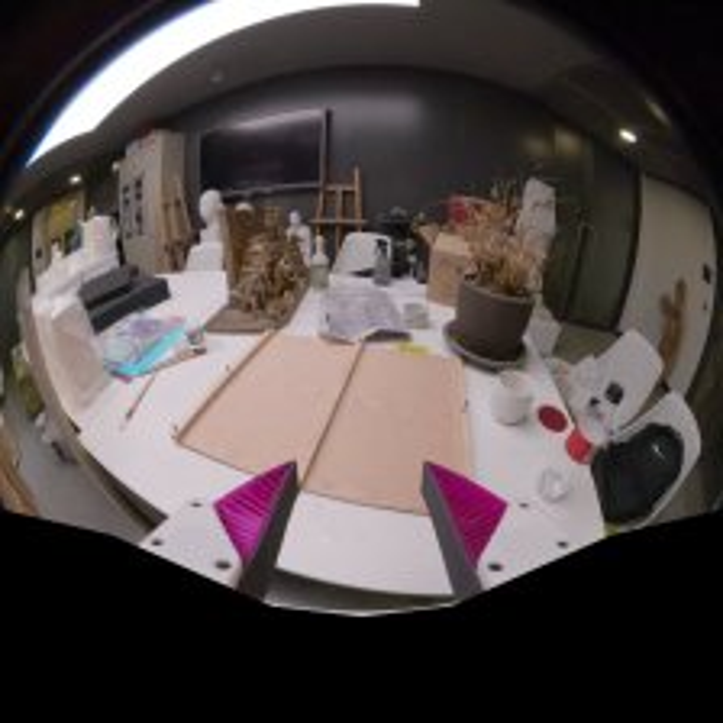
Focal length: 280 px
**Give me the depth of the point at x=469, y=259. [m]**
0.922 meters.

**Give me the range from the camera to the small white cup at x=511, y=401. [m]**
0.504 meters.

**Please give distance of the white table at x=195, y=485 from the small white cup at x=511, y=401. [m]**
0.613 meters.

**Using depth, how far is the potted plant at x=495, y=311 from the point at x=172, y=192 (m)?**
3.230 meters.

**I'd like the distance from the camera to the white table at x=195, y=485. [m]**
0.388 meters.

